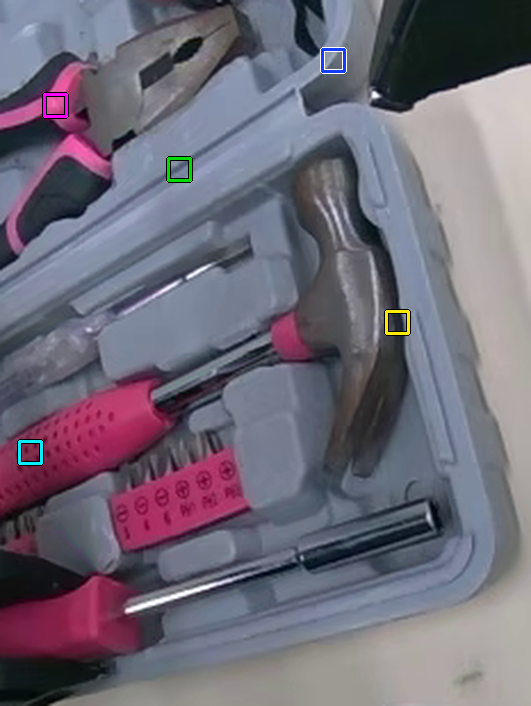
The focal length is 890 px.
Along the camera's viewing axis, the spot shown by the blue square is 228 millimetres out.
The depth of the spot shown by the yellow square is 211 millimetres.
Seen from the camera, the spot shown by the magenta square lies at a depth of 280 millimetres.
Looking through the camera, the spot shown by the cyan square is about 273 millimetres away.
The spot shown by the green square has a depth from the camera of 256 millimetres.
